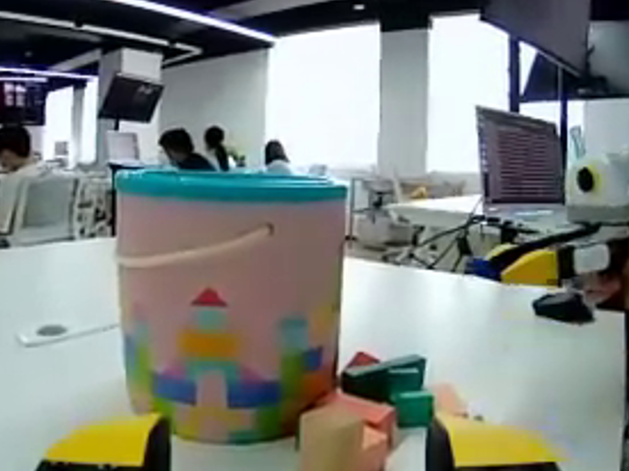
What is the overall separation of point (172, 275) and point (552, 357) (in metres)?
0.454

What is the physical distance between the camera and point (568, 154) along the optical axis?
1.485 m

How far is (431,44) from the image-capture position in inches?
184.58

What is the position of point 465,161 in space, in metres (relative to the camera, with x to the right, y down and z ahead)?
(1.515, -0.729, 4.603)

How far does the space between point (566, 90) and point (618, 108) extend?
2887mm

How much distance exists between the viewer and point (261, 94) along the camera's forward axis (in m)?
5.816

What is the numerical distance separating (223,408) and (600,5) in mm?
4700

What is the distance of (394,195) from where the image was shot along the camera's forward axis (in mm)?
4595

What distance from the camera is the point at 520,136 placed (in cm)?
109.0

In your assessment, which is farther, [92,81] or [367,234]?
[92,81]

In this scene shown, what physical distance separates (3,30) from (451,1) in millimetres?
5518

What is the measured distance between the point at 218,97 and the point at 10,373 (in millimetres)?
6120

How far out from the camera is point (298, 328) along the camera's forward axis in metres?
0.351

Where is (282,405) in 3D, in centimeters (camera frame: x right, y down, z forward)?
(-2.4, 13.2, 35.5)

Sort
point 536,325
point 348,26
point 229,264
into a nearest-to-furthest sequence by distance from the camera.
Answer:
point 229,264 → point 536,325 → point 348,26

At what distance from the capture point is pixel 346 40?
524.8 cm

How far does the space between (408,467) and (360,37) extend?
17.800 feet

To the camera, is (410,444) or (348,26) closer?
(410,444)

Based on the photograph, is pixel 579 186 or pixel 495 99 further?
pixel 495 99

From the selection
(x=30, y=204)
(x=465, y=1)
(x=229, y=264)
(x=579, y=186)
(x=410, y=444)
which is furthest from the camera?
(x=465, y=1)

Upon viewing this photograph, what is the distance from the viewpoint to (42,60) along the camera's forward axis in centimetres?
582.0

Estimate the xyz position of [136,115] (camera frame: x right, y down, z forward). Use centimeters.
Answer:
(-135.4, -91.0, 340.3)

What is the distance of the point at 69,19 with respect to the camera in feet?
15.823
